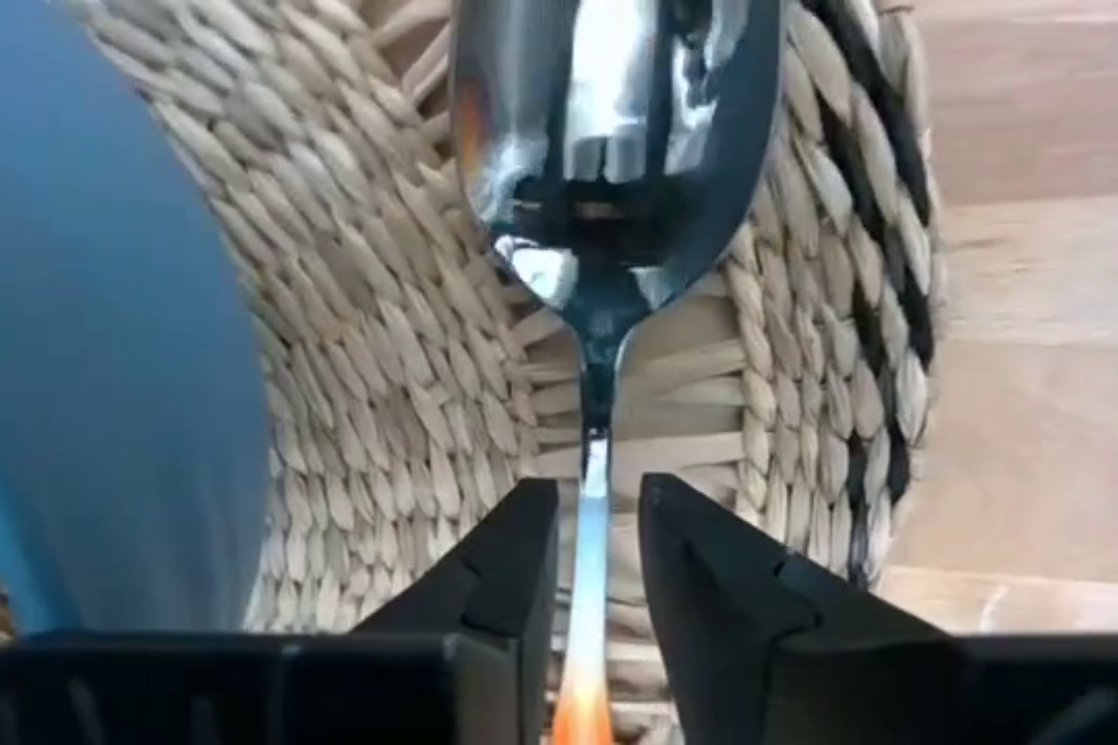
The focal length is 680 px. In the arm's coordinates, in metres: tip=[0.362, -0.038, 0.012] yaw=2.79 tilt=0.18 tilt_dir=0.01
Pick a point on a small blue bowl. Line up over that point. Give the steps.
Small blue bowl: at (129, 414)
Where the gripper would land: (608, 481)
Offset right in the image ≈ -0.051 m
Offset up in the image ≈ 0.027 m
Image right, in the arm's axes = (cos(yaw), sin(yaw)) = (cos(2.79), sin(2.79)) = (-0.939, 0.344)
Image up, in the arm's axes = (-sin(yaw), cos(yaw)) = (-0.344, -0.939)
Move = offset right * image right + offset up * image up = -0.051 * (-0.939, 0.344) + 0.027 * (-0.344, -0.939) = (0.039, -0.043) m
Target = tip + move = (0.362, -0.038) + (0.039, -0.043) = (0.401, -0.081) m
Distance to move = sqrt(0.039^2 + (-0.043)^2) = 0.058 m
Lined up before moving (within 0.02 m)? 0.058 >= 0.02, so no
